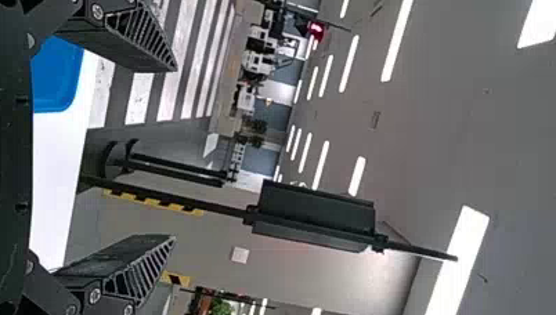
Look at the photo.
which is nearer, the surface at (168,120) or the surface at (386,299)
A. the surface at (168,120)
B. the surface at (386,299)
B
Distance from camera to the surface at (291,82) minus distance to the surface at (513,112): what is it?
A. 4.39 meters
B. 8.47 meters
B
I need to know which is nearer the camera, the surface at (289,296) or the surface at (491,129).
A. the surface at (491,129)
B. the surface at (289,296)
A
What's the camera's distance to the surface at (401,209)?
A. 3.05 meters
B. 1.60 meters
A
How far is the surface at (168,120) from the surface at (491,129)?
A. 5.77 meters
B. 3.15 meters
B
